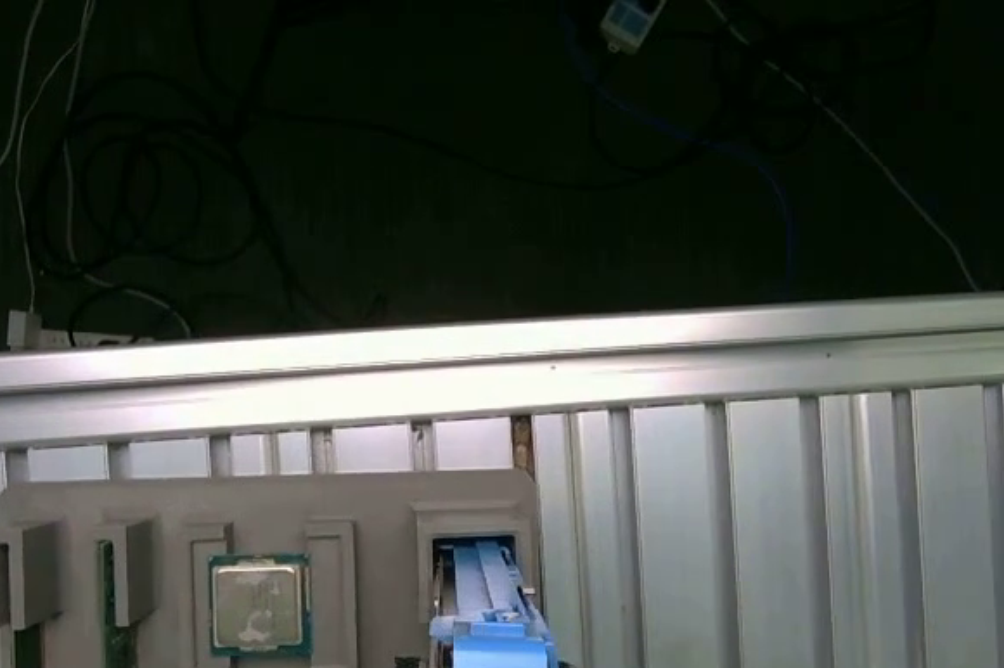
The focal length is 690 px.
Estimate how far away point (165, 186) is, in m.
1.091
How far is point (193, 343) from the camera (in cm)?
27.0
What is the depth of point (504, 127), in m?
1.107
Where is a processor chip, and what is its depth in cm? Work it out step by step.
Position in the image: (258, 592)
Edges: (258, 555), (261, 654)
Size in pixels = √((261 - 258)² + (654 - 555)²) = 99 px
Physical size ≈ 3.7 cm
Depth = focal length × physical size / size in pixels = 690 × 3.7 / 99 = 25.8 cm
